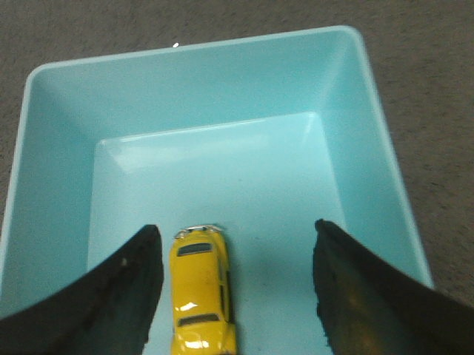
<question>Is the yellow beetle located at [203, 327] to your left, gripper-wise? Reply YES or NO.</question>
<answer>YES.</answer>
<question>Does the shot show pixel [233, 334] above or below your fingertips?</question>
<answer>Below.</answer>
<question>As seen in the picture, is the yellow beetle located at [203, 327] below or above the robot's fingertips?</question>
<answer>Below.</answer>
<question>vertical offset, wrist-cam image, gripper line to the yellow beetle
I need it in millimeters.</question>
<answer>114 mm down.</answer>
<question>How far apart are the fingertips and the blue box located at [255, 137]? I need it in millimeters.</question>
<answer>232 mm.</answer>
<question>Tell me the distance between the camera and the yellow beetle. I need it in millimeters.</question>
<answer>241 mm.</answer>
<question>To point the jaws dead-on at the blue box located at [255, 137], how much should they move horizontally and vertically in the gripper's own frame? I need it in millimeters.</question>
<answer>21 mm right, 25 mm down.</answer>
